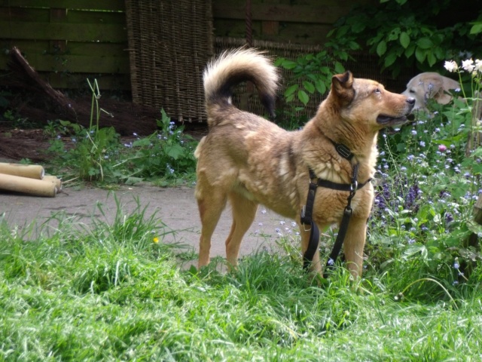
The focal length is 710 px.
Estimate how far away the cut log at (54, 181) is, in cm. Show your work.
Opposite edges: (44, 175), (61, 190)
Real span ≈ 20.5 cm
Span in the image = √((61 - 44)² + (190 - 175)²) = 23 px
Depth = focal length · real span / span in the image = 710 · 20.5 / 23 = 632.8 cm
